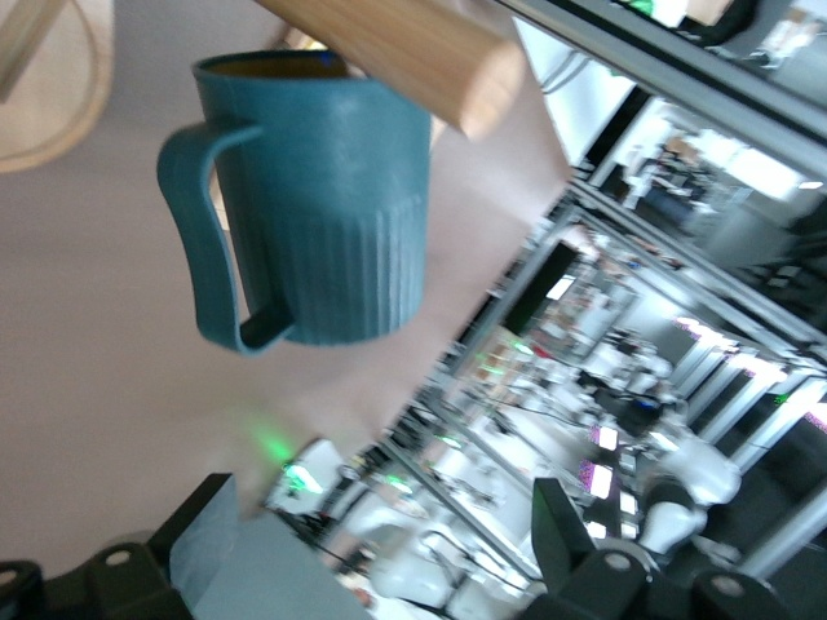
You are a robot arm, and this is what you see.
Prompt: The handle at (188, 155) would vanish from the frame earliest under a pan in which direction, right or left?
Response: Right.

Prompt: To crop this photo so the handle is cut out but the teal cup stays in, which side should be trimmed: left or right?
Response: Left.

